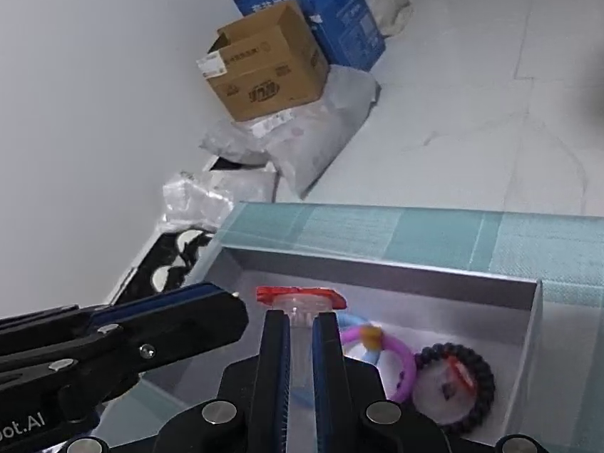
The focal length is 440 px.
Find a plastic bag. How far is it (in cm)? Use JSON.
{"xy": [197, 200], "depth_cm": 104.7}
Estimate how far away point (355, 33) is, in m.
1.226
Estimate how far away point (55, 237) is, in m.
0.890
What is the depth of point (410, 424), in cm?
7.4
